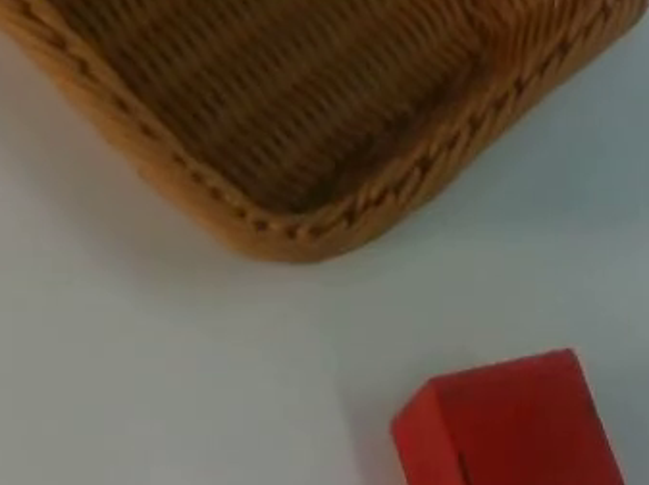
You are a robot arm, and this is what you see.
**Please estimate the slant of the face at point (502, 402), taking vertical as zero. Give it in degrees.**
88 deg

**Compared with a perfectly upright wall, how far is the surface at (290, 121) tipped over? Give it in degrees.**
88 deg

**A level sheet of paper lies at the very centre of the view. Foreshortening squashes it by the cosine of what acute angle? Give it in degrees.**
29 deg

